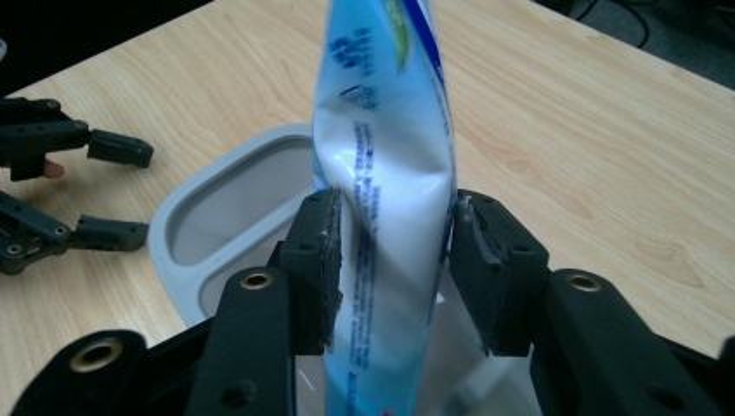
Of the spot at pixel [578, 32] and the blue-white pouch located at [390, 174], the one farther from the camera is the spot at pixel [578, 32].
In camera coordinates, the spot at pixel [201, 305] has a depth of 0.11 m.
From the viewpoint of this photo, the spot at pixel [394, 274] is 0.10 m away.
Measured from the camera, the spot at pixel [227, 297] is 0.07 m away.
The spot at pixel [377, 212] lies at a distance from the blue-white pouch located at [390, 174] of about 0.01 m.
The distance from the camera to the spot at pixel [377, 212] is 0.09 m.
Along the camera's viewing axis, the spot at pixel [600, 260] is 0.23 m out.
